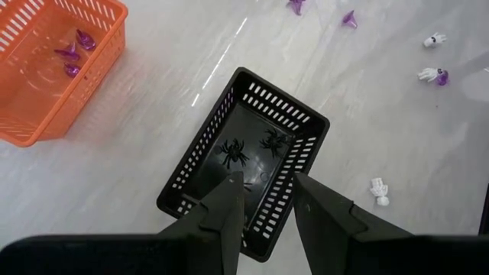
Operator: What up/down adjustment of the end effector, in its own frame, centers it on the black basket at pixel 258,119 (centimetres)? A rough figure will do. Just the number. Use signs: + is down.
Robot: +2
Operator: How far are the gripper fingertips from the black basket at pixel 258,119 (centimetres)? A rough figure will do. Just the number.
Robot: 19
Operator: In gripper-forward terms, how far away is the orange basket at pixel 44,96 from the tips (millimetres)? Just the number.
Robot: 155
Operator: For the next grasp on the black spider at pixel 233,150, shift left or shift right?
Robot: left
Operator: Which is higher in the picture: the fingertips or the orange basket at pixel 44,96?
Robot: the orange basket at pixel 44,96
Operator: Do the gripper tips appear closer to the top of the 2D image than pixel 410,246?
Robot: yes
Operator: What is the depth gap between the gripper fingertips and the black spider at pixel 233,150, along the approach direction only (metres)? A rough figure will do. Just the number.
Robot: 0.17
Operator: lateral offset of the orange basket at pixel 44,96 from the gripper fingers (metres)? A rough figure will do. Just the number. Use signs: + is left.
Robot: +0.22
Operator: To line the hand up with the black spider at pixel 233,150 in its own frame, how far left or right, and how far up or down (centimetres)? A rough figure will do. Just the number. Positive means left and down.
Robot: [+3, +5]
